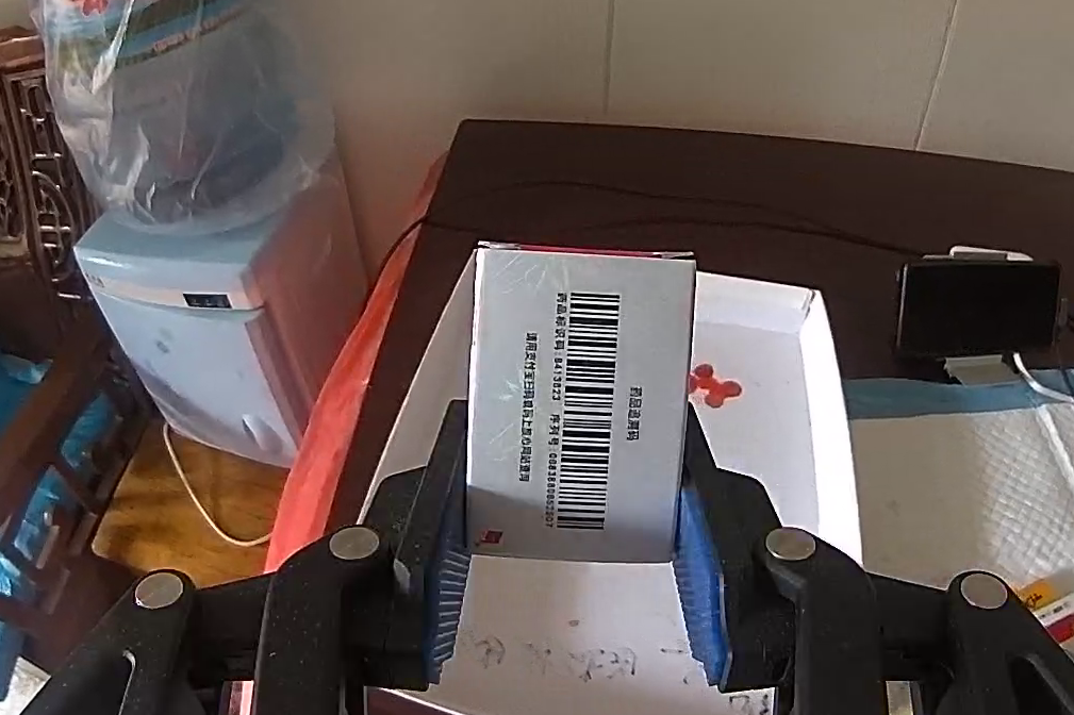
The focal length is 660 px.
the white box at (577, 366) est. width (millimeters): 31
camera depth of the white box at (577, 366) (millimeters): 92
